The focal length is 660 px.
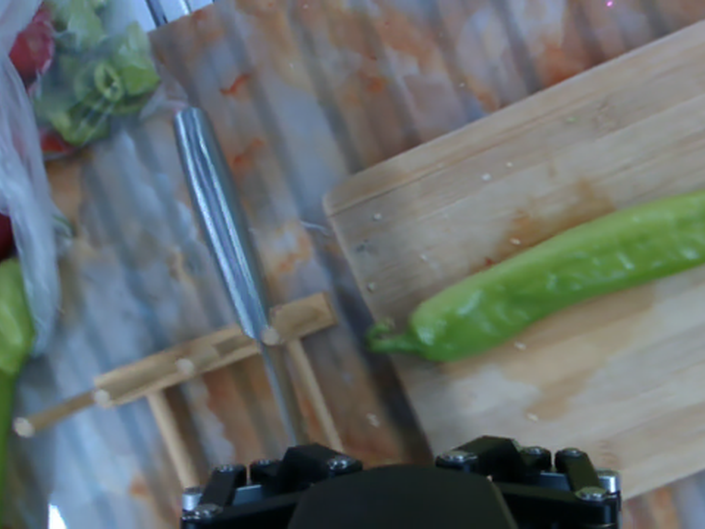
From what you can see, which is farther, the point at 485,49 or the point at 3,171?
the point at 485,49

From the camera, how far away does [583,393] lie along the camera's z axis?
1.242ft

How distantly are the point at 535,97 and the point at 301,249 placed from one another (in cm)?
16.9

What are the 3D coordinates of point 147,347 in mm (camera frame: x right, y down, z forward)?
(-132, 54, 442)

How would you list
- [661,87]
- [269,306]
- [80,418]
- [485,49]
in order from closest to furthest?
[269,306]
[661,87]
[485,49]
[80,418]

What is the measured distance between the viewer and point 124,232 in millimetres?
443

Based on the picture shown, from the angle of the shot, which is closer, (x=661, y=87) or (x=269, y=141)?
(x=661, y=87)

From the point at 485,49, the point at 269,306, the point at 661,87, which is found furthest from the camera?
the point at 485,49

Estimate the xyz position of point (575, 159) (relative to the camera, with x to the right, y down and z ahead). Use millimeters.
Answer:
(130, -61, 379)

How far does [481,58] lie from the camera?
0.405 metres

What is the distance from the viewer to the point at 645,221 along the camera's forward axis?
13.80 inches

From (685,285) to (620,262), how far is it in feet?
0.161

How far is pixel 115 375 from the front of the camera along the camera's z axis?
1.397ft

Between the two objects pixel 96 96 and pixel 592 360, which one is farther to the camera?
pixel 96 96

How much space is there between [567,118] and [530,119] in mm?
21

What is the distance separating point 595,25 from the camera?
0.393 meters

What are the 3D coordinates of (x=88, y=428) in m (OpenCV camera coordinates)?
(-0.171, 0.107, 0.449)

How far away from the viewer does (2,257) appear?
17.23 inches

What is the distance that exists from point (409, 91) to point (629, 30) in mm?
137

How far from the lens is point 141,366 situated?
0.421 metres

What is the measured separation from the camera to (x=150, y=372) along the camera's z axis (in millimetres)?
385

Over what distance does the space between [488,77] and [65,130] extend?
260mm

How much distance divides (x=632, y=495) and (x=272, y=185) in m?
0.287
